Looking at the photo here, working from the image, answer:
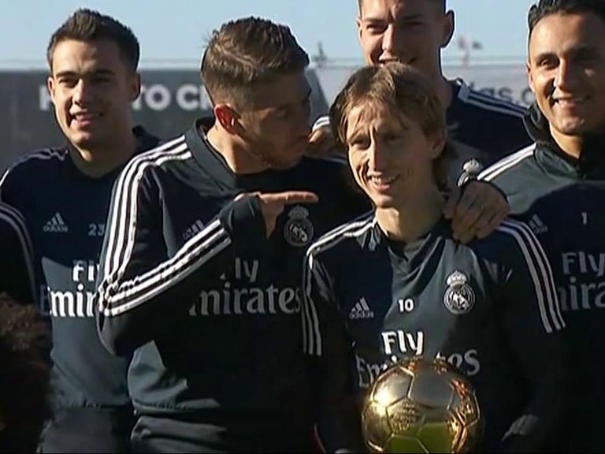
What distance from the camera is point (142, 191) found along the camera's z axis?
4354mm

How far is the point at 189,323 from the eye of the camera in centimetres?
431

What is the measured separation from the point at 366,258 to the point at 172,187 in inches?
23.4

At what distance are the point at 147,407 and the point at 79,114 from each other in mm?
1268

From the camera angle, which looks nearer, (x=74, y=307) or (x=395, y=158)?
(x=395, y=158)

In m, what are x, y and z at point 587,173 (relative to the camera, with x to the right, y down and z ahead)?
(0.80, -0.15, 4.47)

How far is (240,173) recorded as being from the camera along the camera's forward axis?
4.40m

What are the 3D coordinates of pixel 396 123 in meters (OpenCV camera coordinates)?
(0.24, -0.26, 4.02)

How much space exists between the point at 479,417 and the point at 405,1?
181 cm

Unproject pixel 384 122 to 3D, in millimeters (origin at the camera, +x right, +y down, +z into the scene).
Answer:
(207, -263, 4014)

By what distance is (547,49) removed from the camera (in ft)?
14.6

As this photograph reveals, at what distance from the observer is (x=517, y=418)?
13.1 feet

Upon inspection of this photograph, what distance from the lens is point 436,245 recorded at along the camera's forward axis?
4.09 metres

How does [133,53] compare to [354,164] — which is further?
[133,53]

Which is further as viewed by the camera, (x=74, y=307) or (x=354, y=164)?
(x=74, y=307)

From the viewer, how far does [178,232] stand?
4329 millimetres

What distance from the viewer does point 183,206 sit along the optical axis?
14.3 ft

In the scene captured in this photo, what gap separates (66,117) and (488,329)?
1933 millimetres

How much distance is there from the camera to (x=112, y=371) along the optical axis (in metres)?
5.12

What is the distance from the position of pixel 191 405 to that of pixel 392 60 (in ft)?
4.42

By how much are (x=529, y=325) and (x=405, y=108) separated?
630 millimetres
